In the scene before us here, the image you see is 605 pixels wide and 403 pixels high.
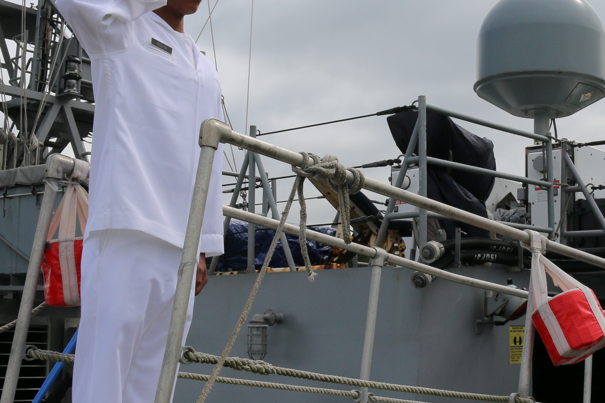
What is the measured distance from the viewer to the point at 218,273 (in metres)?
6.74

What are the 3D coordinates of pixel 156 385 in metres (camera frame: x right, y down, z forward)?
(-0.37, 0.47, 2.38)

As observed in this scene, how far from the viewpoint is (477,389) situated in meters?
5.47

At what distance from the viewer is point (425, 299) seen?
17.0ft

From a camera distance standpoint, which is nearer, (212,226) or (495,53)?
(212,226)

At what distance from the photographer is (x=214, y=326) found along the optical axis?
647 centimetres

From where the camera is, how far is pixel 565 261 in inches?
253

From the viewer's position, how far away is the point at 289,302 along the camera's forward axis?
5.88 metres

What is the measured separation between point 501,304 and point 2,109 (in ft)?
26.3

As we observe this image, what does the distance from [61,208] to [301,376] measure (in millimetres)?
1581

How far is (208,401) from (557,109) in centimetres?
417

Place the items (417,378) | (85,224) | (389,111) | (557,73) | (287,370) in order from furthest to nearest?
(557,73) → (389,111) → (417,378) → (85,224) → (287,370)

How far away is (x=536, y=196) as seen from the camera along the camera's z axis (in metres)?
7.78

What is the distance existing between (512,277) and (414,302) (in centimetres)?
99

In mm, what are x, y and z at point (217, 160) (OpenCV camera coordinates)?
(-209, -103, 2283)

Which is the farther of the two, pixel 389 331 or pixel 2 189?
pixel 2 189

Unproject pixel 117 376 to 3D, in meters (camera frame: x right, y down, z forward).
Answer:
(-0.43, 0.41, 2.21)

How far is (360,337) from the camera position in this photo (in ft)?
17.7

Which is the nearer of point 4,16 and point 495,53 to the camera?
point 495,53

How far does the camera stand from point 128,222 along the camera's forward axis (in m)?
2.18

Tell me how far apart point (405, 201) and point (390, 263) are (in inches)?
29.8

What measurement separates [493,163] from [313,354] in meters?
2.10

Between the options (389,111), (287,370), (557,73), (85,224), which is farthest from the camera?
(557,73)
